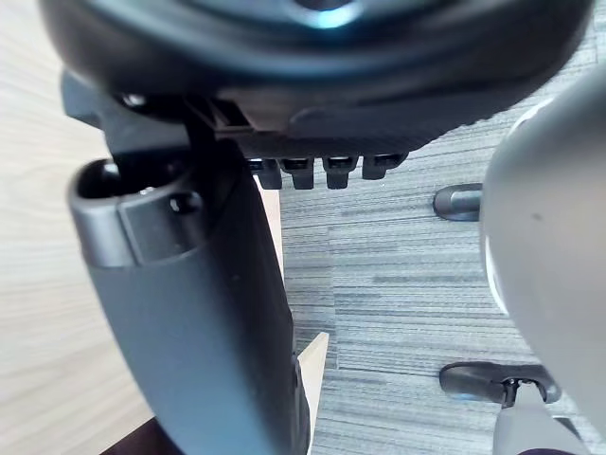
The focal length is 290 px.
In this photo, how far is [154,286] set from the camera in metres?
0.05

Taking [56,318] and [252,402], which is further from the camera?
[56,318]

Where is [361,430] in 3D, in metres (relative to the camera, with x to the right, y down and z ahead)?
(0.112, 0.431, 0.620)

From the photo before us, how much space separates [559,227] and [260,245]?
0.317 feet

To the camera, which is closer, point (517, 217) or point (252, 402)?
point (252, 402)

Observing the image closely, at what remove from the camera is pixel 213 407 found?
68 mm

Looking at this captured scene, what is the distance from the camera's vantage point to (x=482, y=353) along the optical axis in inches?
21.44

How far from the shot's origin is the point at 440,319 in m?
0.57

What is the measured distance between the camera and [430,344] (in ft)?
1.88

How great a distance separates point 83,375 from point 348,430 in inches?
22.47

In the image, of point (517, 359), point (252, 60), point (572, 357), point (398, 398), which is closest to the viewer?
point (252, 60)

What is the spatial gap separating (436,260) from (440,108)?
570 mm

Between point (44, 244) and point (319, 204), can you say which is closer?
point (44, 244)

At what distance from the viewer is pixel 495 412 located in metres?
0.54

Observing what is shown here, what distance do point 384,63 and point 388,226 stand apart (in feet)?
1.90

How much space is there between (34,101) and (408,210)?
560 mm

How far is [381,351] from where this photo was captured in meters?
0.61

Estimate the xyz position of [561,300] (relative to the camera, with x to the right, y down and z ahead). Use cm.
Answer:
(8.7, 2.4, 9.9)

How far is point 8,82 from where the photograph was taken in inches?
8.44

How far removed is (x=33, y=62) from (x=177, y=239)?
30.7 centimetres

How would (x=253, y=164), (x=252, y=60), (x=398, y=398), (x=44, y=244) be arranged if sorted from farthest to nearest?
(x=398, y=398) > (x=44, y=244) > (x=253, y=164) > (x=252, y=60)

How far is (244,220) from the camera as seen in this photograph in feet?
0.21

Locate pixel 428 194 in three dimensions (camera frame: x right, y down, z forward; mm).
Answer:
(239, -73, 575)
